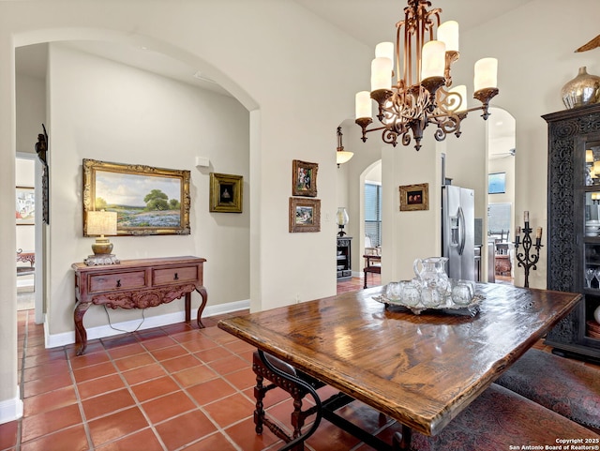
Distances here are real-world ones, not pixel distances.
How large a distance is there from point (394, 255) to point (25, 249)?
23.9 feet

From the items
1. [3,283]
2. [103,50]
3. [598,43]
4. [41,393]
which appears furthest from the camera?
[103,50]

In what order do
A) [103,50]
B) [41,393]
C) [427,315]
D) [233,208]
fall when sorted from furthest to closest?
[233,208] > [103,50] > [41,393] > [427,315]

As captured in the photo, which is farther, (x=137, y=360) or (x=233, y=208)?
(x=233, y=208)

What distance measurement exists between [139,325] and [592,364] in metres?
4.38

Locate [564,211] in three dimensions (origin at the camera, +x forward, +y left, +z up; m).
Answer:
(2.82, -2.27, 0.12)

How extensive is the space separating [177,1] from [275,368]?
2.70m

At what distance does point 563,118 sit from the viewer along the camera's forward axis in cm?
280

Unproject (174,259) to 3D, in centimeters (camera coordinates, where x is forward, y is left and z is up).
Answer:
(375, 143, -39)

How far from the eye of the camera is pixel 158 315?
3.90 m

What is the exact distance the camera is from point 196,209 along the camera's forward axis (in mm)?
4191

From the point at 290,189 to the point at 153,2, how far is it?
1.83 meters

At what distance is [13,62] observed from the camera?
2.03 metres

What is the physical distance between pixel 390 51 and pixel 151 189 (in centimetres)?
292

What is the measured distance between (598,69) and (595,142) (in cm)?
83

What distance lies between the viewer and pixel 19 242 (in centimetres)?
680

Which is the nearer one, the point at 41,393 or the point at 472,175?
the point at 41,393

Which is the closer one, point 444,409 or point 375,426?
point 444,409

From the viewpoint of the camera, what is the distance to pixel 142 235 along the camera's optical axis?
12.3 feet

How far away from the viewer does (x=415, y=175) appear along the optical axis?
4.20 m

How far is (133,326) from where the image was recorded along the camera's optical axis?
12.2 feet

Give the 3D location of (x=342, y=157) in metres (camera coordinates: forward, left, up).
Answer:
(5.85, -0.76, 1.20)

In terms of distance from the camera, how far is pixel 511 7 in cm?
345
